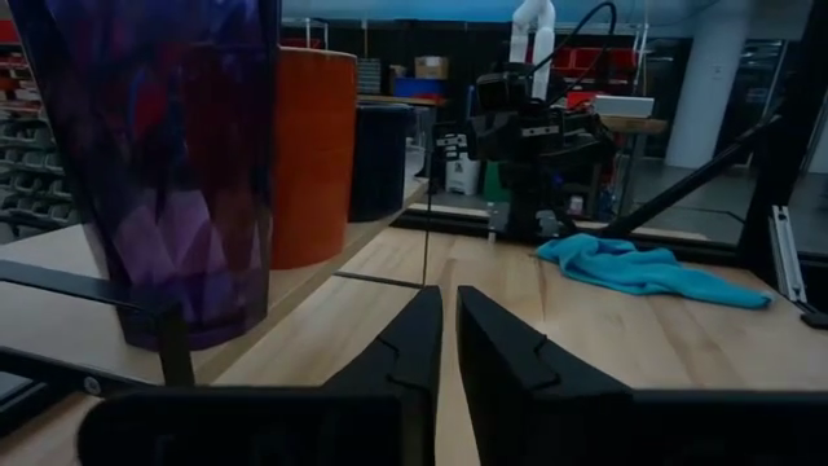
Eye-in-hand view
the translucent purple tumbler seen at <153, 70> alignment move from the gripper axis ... Left: 9cm, up: 6cm.
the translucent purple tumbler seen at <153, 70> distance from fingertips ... 11cm.
